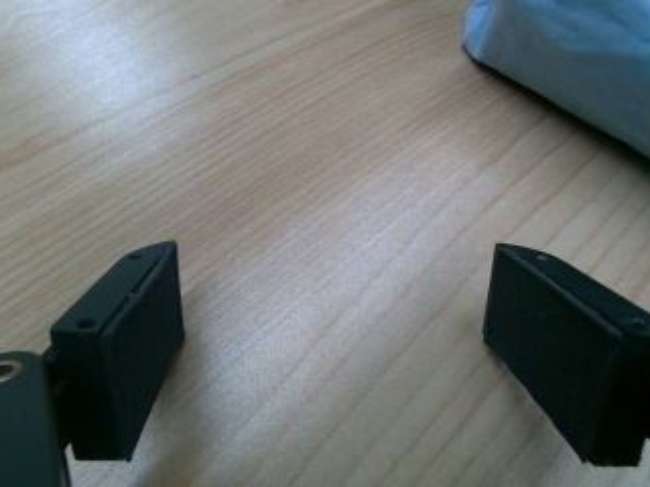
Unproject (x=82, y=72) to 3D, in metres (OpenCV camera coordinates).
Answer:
(-0.084, -0.059, 0.146)

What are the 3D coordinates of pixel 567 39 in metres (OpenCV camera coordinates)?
(0.062, -0.052, 0.117)

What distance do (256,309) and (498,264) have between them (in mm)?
55

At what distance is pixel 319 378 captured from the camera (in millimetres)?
99

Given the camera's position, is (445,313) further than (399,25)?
No

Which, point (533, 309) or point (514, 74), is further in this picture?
point (514, 74)

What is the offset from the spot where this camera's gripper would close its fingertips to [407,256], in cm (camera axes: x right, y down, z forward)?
(1.9, -0.4, 0.1)

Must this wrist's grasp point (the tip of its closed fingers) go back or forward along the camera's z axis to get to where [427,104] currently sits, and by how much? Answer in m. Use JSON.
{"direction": "forward", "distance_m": 0.028}

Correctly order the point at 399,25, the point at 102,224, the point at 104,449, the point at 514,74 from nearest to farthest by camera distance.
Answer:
the point at 104,449 < the point at 102,224 < the point at 514,74 < the point at 399,25

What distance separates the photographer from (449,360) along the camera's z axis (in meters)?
0.102

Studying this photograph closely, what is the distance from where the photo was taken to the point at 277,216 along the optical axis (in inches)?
4.69

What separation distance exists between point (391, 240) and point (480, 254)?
2.3cm

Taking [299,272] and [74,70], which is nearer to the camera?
[299,272]

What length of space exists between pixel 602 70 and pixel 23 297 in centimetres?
15.6

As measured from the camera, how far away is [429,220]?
0.121 m

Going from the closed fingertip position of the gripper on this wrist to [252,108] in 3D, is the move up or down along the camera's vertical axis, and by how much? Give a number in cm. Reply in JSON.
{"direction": "up", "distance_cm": 5.1}

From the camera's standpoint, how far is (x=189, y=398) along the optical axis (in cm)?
9.5

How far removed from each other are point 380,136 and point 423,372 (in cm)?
7.0

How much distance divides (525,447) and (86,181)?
12.9 cm

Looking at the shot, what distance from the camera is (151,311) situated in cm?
7.5

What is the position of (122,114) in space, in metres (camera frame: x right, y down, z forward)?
(-0.065, -0.041, 0.136)

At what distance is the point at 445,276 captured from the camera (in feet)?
0.369

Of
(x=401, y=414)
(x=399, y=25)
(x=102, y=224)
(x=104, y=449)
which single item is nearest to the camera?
(x=104, y=449)

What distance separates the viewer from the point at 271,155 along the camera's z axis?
0.130 m

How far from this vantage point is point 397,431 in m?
0.094

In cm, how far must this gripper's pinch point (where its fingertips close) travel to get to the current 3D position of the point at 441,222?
3.3

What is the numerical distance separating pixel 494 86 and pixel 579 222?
54 mm
